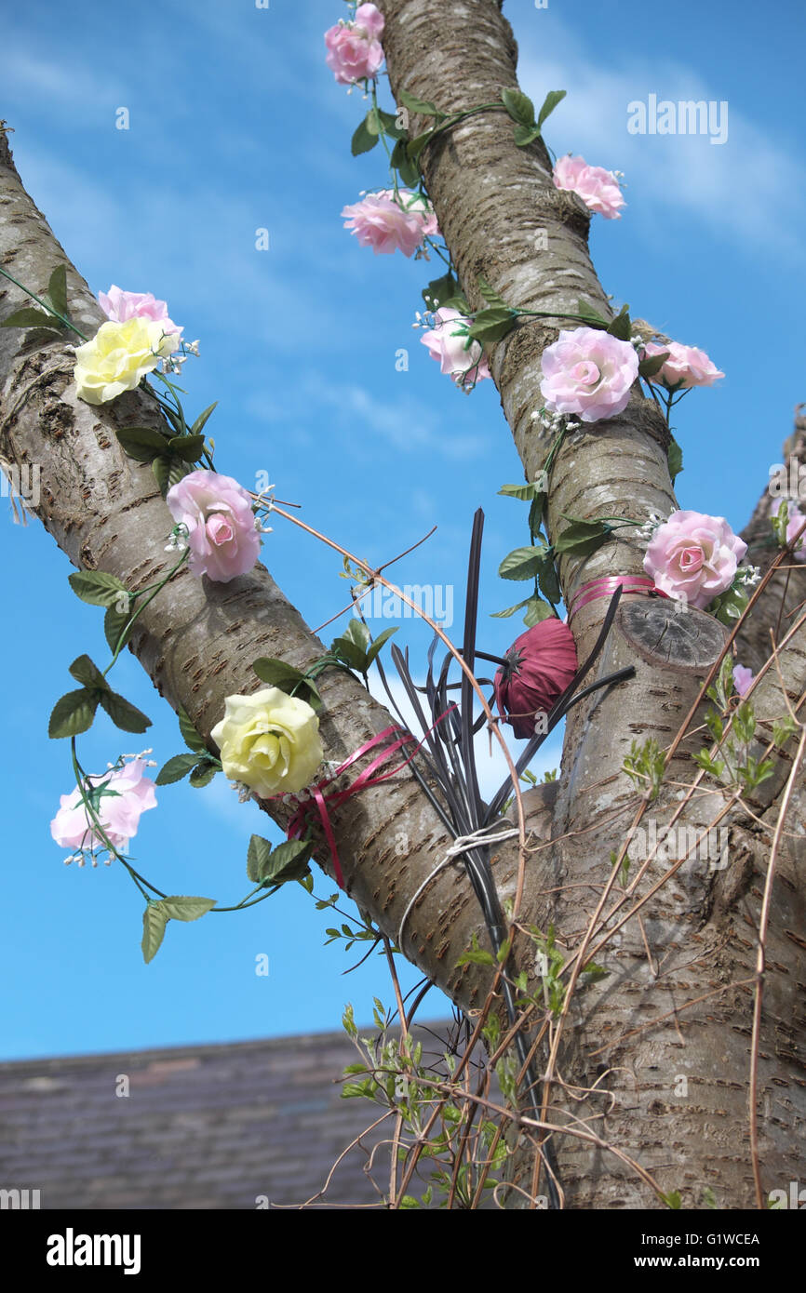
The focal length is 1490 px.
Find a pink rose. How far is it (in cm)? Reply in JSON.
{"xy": [216, 524], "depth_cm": 105.2}
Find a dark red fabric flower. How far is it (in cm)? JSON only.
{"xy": [534, 673], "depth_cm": 111.6}
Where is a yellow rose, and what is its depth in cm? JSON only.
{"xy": [269, 741], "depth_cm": 96.8}
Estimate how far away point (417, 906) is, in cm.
99.2
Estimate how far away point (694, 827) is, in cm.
94.5
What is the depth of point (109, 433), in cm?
116.1
